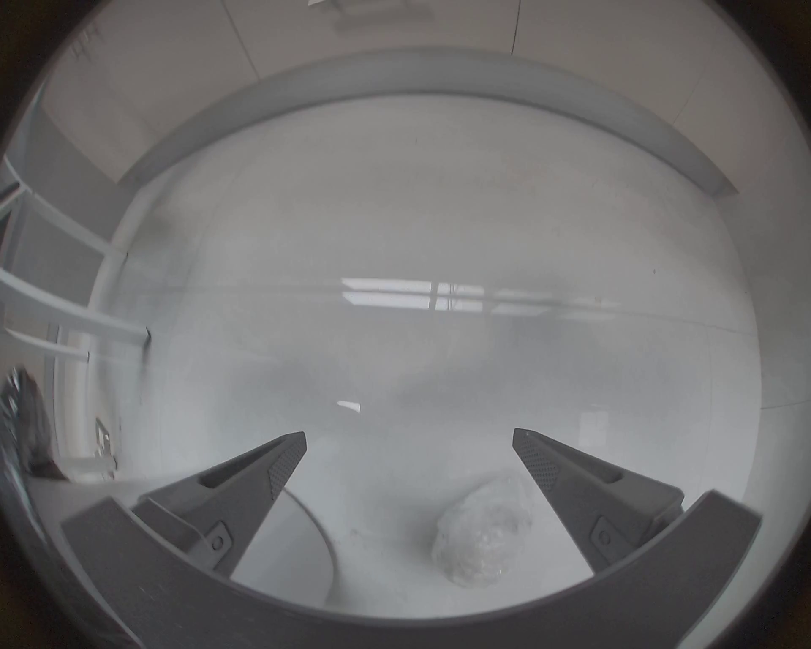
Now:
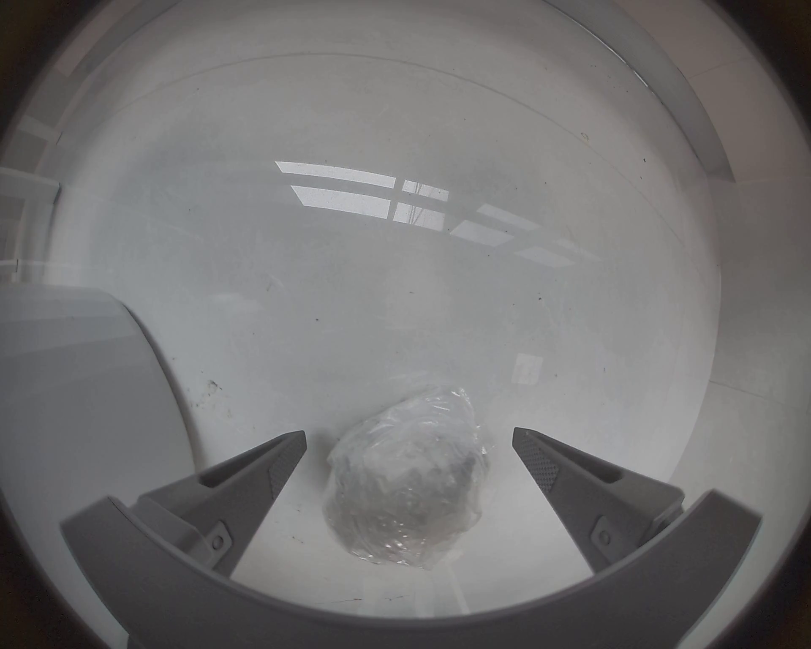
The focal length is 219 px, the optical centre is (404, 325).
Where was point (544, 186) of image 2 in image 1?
[566, 375]
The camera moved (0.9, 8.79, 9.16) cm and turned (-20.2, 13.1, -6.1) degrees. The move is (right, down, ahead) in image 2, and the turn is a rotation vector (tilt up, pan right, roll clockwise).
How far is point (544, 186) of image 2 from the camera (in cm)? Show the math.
In image 1: (566, 375)
Lens distortion: too large to triangulate
Estimated depth: about 11.9 cm
